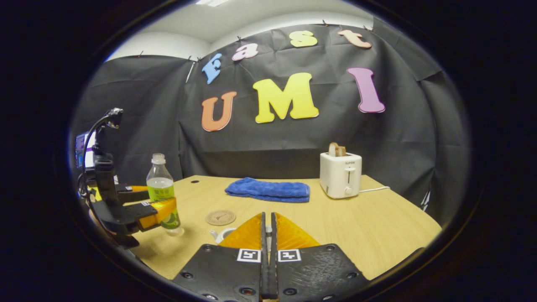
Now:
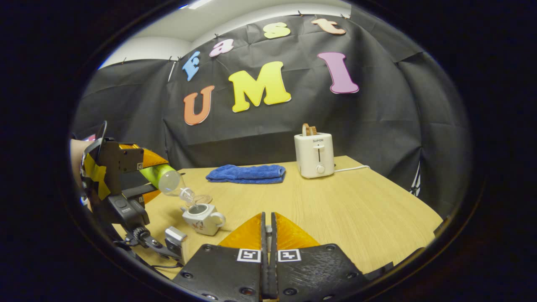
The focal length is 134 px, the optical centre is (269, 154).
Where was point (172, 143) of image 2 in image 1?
[186, 147]
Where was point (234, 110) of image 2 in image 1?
[257, 120]
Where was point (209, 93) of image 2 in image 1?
[231, 99]
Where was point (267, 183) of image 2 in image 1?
[293, 201]
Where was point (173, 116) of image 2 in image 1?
[190, 120]
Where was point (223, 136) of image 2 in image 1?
[243, 146]
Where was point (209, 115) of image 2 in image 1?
[229, 123]
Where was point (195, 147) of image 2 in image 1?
[211, 154]
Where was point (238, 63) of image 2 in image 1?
[263, 70]
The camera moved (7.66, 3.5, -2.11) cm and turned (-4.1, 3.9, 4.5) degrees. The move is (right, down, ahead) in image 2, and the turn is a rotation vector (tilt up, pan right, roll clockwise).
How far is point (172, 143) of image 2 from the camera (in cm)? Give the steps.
Same point in image 1: (186, 147)
Lens distortion: too large to triangulate
Estimated depth ≈ 96.7 cm
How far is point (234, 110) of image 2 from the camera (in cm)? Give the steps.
Same point in image 1: (257, 120)
Lens distortion: too large to triangulate
Estimated depth ≈ 77.4 cm
